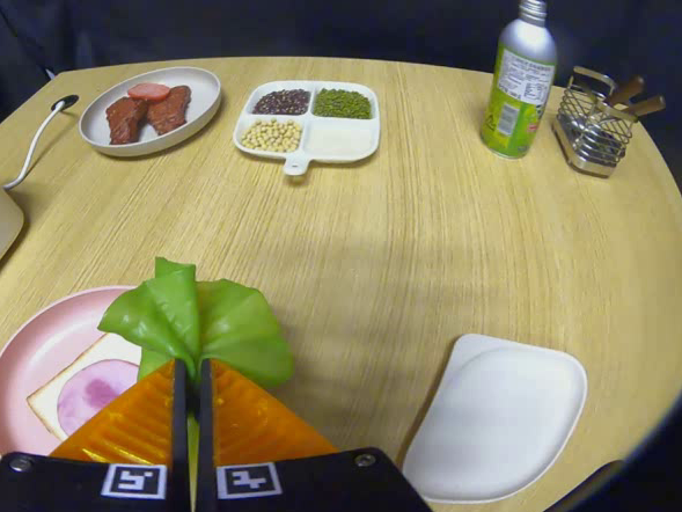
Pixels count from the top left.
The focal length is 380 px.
round wooden table pixel:
<427, 241>
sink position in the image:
not in the image
estimated 3D distance, the leafy greens at <197, 323> to the surface at <469, 312>:
8.5 inches
3D dist the surface at <96, 42> to the surface at <183, 397>:
41.2 inches
pink plate in view:
yes
